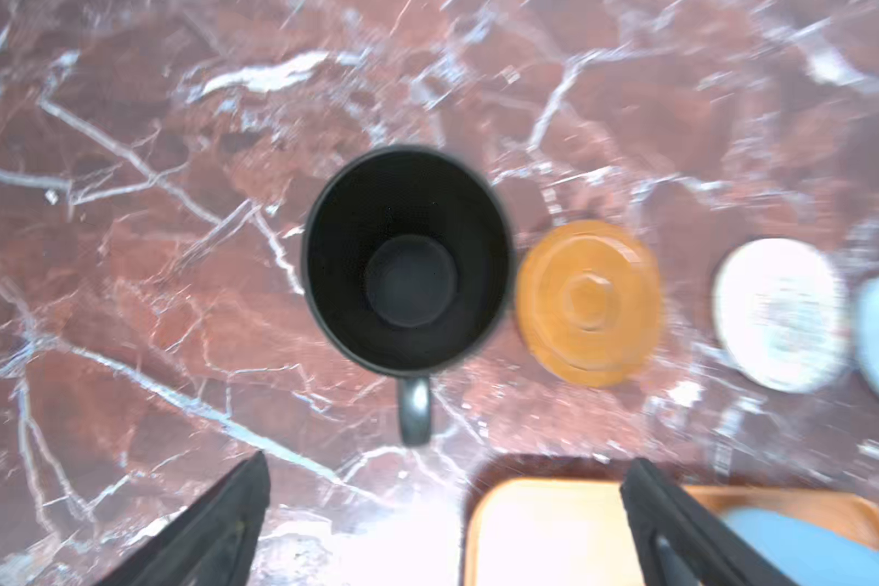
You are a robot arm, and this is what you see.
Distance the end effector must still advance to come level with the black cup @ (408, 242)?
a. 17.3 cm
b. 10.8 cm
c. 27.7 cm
a. 17.3 cm
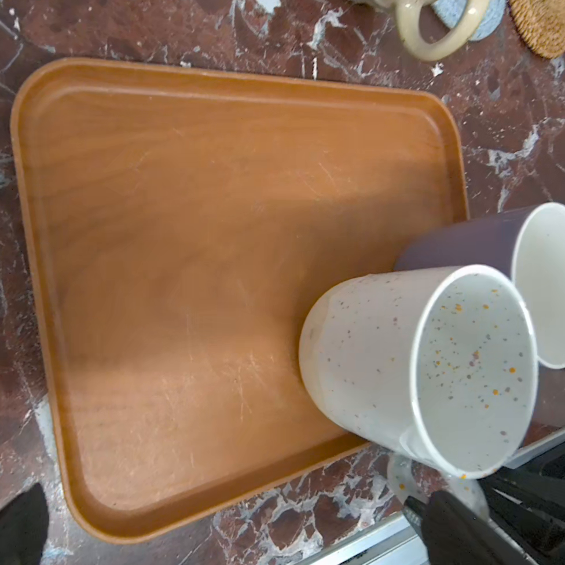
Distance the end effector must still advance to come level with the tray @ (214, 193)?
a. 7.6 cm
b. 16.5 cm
b. 16.5 cm
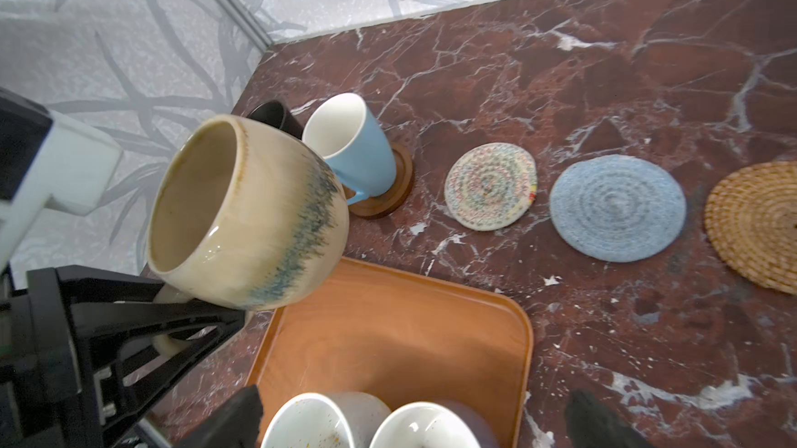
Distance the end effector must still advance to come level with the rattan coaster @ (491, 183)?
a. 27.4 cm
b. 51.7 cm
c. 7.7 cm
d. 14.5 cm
a. 27.4 cm
